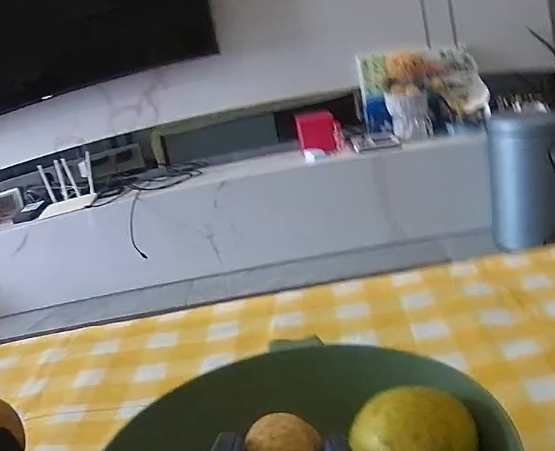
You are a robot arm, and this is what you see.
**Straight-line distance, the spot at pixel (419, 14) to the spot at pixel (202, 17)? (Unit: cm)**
74 cm

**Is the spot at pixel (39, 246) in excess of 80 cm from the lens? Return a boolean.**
True

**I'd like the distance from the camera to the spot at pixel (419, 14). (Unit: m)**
1.84 m

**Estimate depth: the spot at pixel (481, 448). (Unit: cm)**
23 cm

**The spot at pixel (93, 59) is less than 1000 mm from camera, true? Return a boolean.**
False

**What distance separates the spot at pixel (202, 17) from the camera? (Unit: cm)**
176 cm

